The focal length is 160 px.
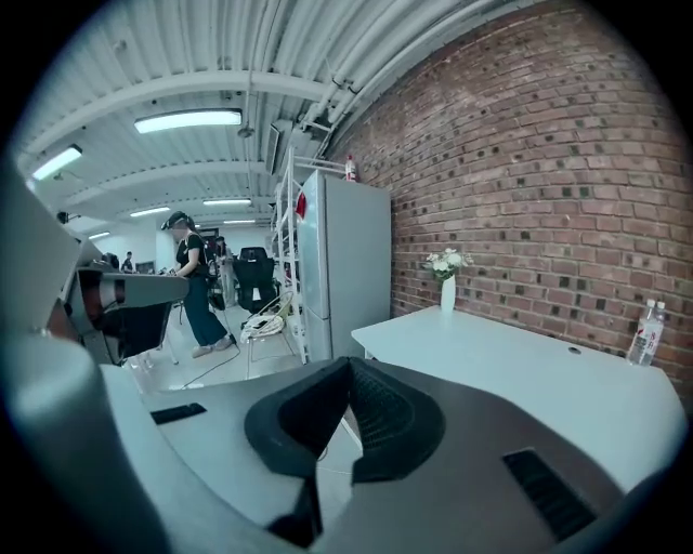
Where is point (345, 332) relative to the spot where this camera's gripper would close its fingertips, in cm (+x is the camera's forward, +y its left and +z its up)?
(92.8, 1.4, -31.1)

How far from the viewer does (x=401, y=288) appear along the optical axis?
1.193m

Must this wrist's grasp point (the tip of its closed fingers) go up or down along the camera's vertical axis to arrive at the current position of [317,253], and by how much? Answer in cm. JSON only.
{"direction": "up", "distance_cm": 18.1}

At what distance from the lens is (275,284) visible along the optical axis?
7.356 ft

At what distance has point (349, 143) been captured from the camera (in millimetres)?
1570

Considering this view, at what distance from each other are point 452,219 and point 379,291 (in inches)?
25.74

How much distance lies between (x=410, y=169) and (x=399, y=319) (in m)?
0.988

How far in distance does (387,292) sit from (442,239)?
528 mm

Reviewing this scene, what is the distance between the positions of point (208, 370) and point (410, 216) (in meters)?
2.289

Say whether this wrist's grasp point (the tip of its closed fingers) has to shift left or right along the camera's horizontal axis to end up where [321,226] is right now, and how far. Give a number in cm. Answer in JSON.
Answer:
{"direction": "left", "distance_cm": 14.5}

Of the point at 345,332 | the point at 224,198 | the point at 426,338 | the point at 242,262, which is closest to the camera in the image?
the point at 426,338

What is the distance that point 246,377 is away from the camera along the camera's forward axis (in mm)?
1230

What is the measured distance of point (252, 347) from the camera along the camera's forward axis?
68.08 inches

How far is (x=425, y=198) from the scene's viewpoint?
918 millimetres

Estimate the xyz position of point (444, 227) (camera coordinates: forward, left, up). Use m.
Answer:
(0.841, -0.547, 0.284)

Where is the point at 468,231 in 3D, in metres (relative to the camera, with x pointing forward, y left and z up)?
(0.720, -0.616, 0.239)

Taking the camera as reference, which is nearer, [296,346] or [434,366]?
[434,366]

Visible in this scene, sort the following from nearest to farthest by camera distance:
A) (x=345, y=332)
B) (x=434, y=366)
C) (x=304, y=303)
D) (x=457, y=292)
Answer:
(x=434, y=366), (x=457, y=292), (x=345, y=332), (x=304, y=303)

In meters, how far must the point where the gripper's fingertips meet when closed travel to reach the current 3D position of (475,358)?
0.561

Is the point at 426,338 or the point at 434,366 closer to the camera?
the point at 434,366

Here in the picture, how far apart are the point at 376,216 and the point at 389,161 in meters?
0.541

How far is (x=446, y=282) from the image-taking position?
0.789 meters

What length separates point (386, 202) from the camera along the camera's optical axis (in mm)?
1071

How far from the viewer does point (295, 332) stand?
176.0 cm

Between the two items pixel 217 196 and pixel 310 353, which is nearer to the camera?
pixel 310 353

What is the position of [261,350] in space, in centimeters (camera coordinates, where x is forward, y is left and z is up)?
(169.9, 103.3, -86.1)

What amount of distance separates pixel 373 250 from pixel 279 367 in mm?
1411
